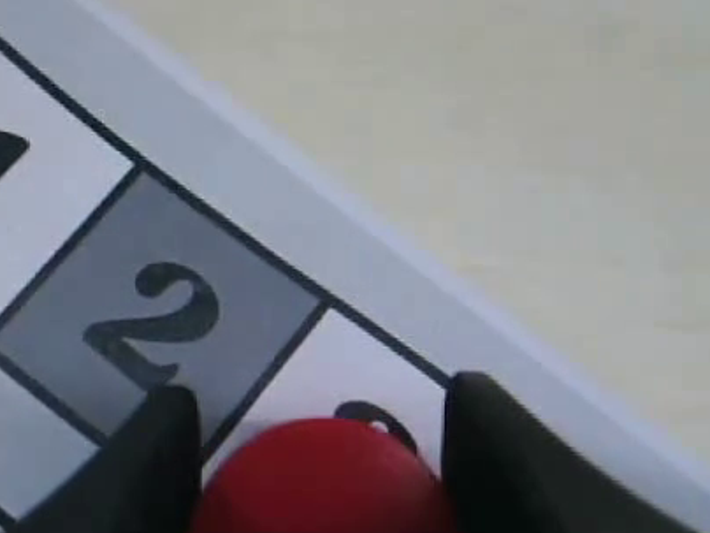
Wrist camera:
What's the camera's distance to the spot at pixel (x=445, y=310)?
approx. 6.5 inches
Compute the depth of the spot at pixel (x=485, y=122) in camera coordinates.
approx. 6.9 inches
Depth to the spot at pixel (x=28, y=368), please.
approx. 6.3 inches
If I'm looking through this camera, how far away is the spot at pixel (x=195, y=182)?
approx. 6.6 inches
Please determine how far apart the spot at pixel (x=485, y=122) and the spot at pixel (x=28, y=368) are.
approx. 4.0 inches
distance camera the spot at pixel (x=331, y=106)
approx. 6.8 inches
